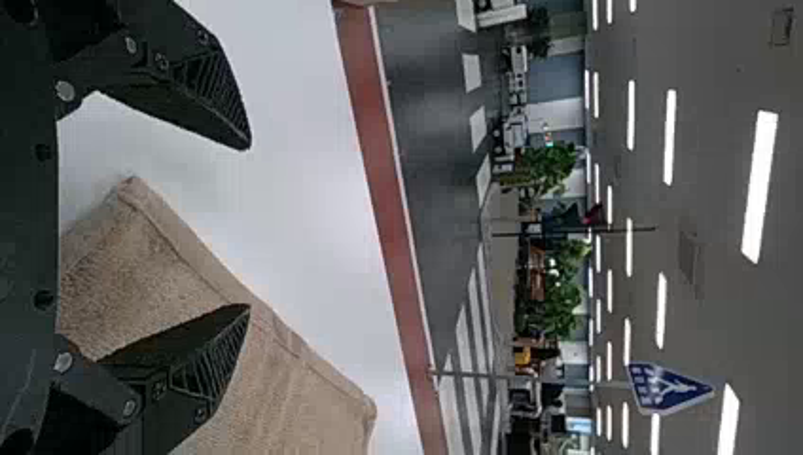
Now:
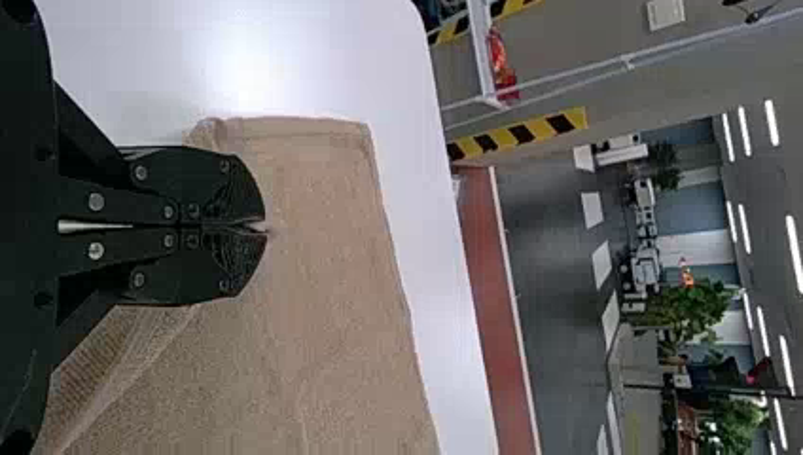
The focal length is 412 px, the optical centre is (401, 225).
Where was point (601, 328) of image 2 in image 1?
[475, 188]
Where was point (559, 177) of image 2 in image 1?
[441, 33]
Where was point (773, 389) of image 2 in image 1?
[599, 226]
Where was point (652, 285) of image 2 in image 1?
[519, 148]
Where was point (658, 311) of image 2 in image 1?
[522, 171]
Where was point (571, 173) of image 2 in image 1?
[453, 28]
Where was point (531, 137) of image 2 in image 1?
out of view
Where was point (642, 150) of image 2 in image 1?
[521, 12]
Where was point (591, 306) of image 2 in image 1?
[468, 168]
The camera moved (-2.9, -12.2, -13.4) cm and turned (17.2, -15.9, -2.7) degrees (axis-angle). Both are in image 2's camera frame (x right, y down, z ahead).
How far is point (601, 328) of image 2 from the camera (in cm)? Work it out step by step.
In image 1: (475, 188)
Lens distortion: small
Without the rotation = (475, 188) rotated by (-17.2, 15.9, 2.7) degrees = (605, 323)
Shift in y = 323 - 328 = -5 px, too small to triangulate
Depth by eye ≈ 587.2 cm
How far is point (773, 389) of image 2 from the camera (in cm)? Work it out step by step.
In image 1: (599, 226)
Lens distortion: small
Without the rotation = (599, 226) rotated by (-17.2, 15.9, 2.7) degrees = (782, 384)
Shift in x = 782 - 773 = 9 px, too small to triangulate
Depth by eye ≈ 508.5 cm
